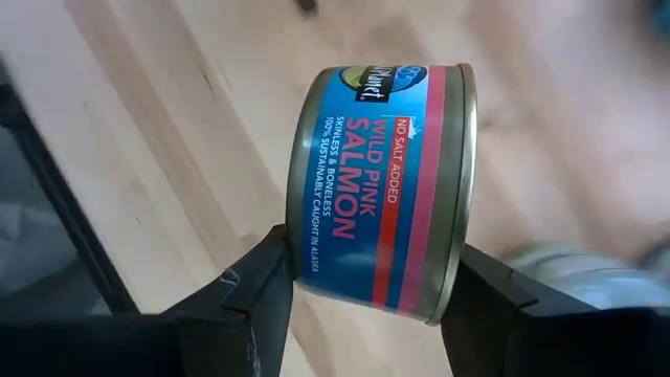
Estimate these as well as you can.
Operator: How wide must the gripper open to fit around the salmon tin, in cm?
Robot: 4.5
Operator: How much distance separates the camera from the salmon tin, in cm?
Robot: 8.1
